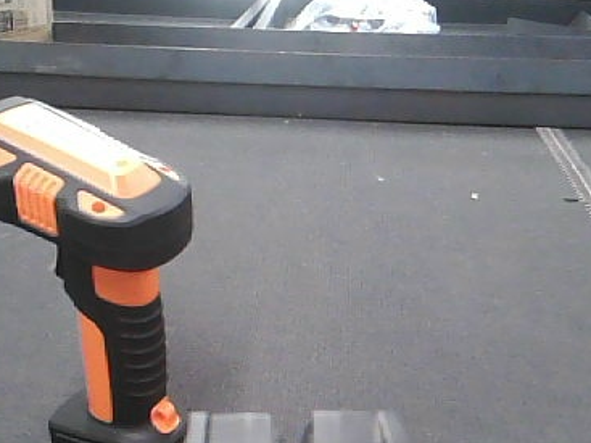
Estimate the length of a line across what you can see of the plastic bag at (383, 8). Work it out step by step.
Physical span ≈ 25.9 cm
Edges: (309, 6), (434, 10)
Span in the image = √((434 − 309)² + (10 − 6)²) = 125 px
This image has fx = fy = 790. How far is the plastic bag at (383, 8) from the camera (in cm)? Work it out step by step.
Distance from the camera = focal length × physical span ÷ span in the image = 790 × 25.9 ÷ 125 = 163.7 cm
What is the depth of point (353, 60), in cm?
91.7
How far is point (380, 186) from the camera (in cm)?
77.6
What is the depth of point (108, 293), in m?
0.377
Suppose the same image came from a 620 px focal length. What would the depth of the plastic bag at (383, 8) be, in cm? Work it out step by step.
Distance from the camera = focal length × physical span ÷ span in the image = 620 × 25.9 ÷ 125 = 128.5 cm
